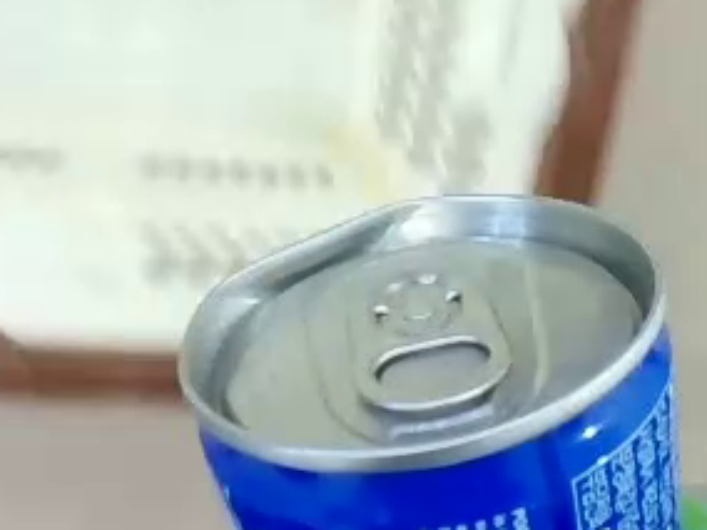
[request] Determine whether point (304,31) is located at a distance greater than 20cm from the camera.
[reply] Yes
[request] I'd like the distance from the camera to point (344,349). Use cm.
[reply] I'd estimate 9.9cm.
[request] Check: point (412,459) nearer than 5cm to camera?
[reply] No
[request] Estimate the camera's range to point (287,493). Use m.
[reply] The depth is 0.088m.
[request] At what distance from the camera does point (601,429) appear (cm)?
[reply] The depth is 8.4cm.
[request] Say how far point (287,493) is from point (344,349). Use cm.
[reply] Roughly 1.8cm in a straight line.
